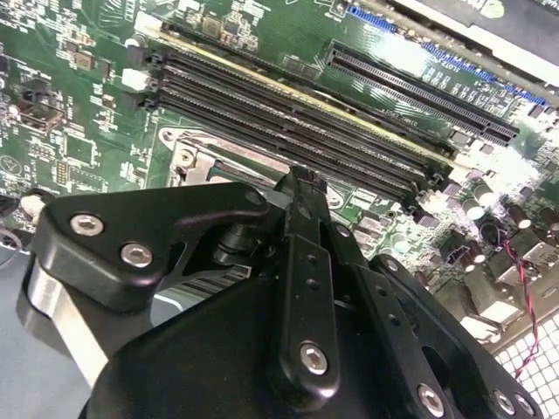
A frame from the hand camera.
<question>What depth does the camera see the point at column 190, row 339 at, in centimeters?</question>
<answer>6.3cm or so.</answer>
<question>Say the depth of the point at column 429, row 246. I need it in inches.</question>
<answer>It's about 7.9in away.</answer>
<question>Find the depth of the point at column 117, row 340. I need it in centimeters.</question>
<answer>6.3cm from the camera.</answer>
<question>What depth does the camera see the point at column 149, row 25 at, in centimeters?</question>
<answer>That's 13.0cm.</answer>
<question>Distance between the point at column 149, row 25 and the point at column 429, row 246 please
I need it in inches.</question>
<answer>It comes to 7.0in.</answer>
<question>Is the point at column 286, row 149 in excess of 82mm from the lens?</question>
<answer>yes</answer>
